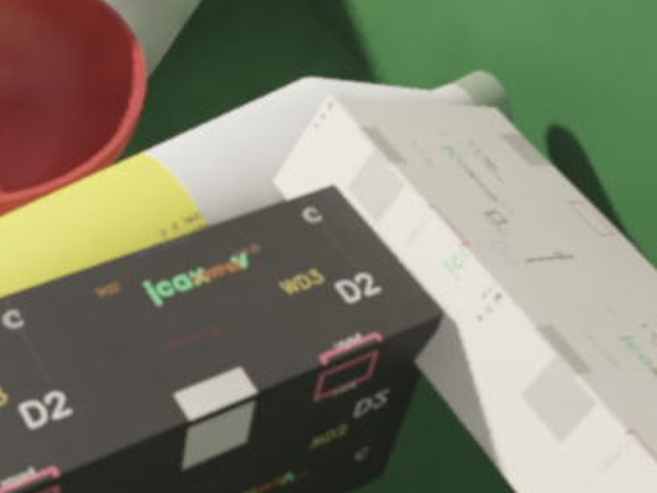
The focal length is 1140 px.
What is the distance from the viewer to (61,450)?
29.0 centimetres

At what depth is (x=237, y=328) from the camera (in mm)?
327

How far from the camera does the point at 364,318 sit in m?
0.338

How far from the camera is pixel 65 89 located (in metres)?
0.541

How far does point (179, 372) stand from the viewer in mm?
313

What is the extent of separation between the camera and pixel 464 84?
1.636ft

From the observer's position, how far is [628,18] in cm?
43.8

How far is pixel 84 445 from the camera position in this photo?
29.2 centimetres

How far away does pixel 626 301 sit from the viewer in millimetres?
373
